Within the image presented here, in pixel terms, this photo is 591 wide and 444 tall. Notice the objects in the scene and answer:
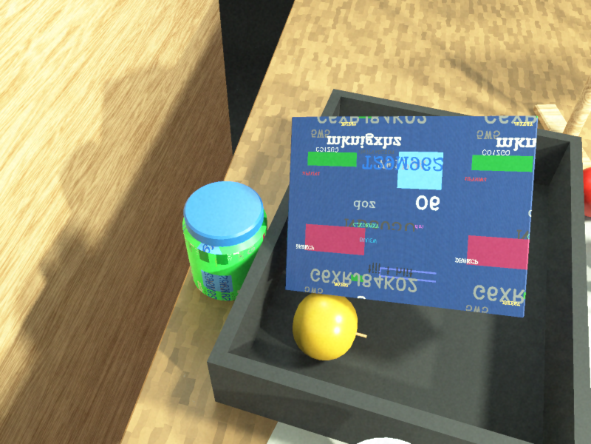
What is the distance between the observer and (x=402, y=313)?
1.907 feet

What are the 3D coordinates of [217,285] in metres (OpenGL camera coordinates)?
(-0.078, -0.063, -0.567)

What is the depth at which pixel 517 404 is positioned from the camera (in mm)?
518

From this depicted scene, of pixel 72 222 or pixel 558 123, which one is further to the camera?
pixel 72 222

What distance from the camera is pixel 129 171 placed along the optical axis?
3.310 ft

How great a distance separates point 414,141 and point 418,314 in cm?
19.3

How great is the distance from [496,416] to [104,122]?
695mm

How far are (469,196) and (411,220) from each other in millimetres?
52

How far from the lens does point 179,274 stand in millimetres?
1391

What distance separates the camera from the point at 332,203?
509 mm

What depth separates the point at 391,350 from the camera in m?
0.553

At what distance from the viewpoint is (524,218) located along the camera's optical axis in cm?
45.0

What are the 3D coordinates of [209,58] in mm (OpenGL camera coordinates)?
(-208, 393, -1369)

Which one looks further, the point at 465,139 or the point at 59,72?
the point at 59,72

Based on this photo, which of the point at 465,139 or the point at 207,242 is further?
the point at 207,242

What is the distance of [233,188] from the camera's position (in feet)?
1.836

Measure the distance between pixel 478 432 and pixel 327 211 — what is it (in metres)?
0.217
